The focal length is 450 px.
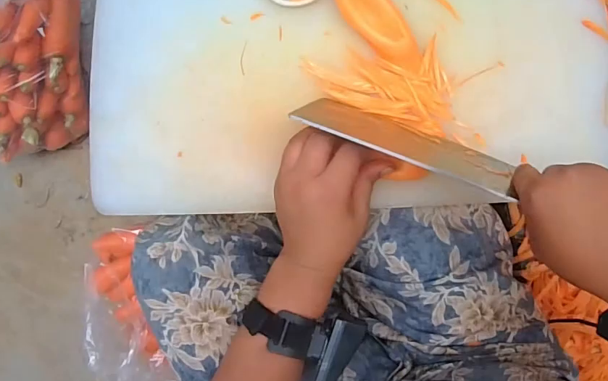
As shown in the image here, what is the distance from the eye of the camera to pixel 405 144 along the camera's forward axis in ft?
1.193

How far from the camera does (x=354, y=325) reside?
370 mm

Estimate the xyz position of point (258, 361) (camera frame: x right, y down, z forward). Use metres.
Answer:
(-0.038, 0.137, 0.339)

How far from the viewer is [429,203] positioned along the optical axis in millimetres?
435

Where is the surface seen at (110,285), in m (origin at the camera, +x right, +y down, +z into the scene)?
(-0.290, 0.142, 0.613)

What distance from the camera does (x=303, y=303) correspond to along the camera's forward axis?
14.09 inches

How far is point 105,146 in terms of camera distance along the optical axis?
0.411 meters

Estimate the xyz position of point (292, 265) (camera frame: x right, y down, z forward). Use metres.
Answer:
(-0.009, 0.062, 0.368)

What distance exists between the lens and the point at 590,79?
38.7cm

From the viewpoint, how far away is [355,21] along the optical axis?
385mm

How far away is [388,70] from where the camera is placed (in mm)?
390

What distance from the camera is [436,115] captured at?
39.5 centimetres
